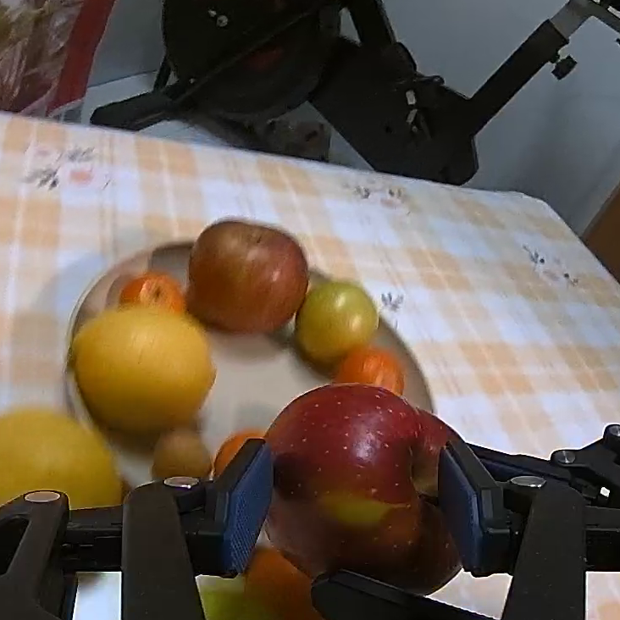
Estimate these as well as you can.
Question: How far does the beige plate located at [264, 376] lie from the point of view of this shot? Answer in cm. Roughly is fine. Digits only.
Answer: 34

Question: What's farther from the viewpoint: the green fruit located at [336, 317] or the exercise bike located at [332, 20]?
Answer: exercise bike

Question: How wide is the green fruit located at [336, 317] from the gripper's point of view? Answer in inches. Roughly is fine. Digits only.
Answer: 2

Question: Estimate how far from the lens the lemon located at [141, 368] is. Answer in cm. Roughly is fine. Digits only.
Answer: 25

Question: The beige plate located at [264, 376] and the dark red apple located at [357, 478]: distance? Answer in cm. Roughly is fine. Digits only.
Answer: 20

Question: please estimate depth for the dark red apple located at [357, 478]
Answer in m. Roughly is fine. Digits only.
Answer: 0.14

